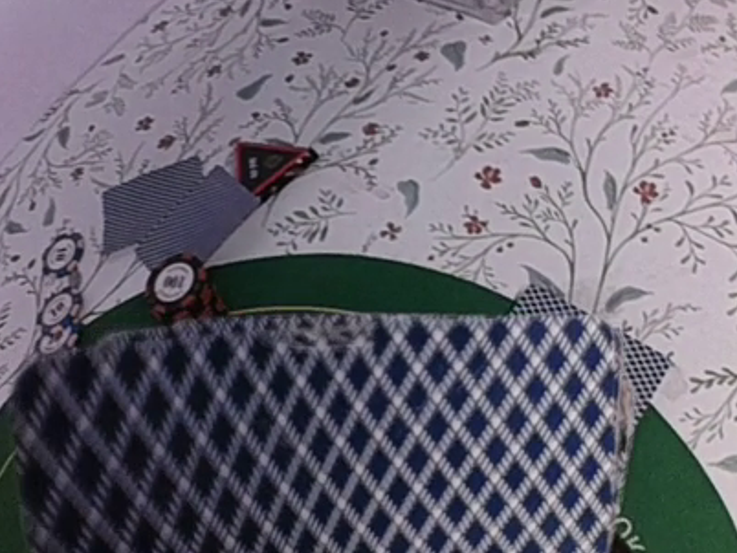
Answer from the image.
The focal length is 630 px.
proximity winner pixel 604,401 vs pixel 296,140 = pixel 604,401
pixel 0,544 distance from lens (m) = 0.324
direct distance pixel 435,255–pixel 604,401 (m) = 0.291
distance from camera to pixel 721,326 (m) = 0.285
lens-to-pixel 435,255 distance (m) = 0.352
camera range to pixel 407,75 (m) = 0.434
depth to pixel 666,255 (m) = 0.314
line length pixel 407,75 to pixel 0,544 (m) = 0.423
